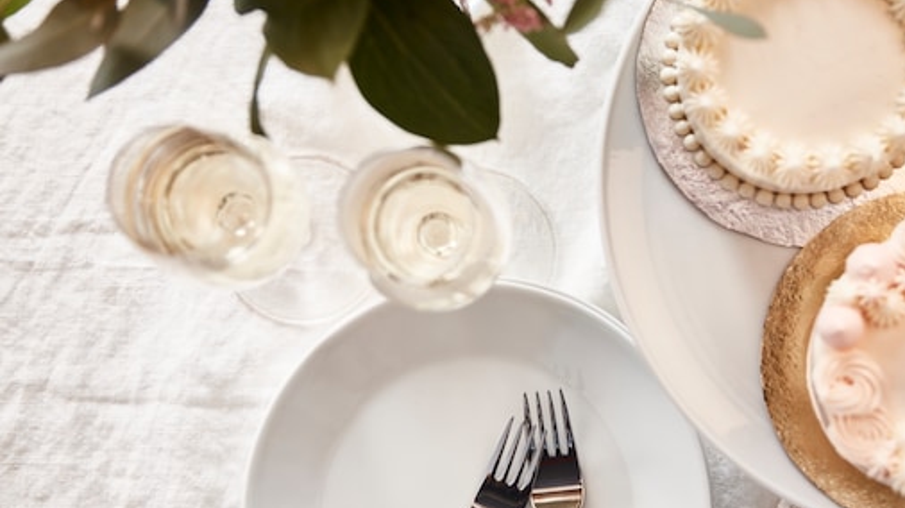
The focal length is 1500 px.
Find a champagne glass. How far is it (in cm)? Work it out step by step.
Location: (240, 219)
Opposite edges: (118, 154), (371, 288)
Size in the image = sqrt((371 - 118)^2 + (288 - 154)^2) = 286 px
True size: about 11.1 cm
Depth = focal length * true size / size in the image = 1500 * 11.1 / 286 = 58.2 cm
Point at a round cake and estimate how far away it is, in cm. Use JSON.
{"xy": [805, 70], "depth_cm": 65.4}
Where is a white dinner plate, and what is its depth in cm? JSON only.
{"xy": [417, 487], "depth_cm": 69.9}
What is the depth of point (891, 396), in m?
0.629
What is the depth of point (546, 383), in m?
0.696
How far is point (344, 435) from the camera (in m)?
0.697
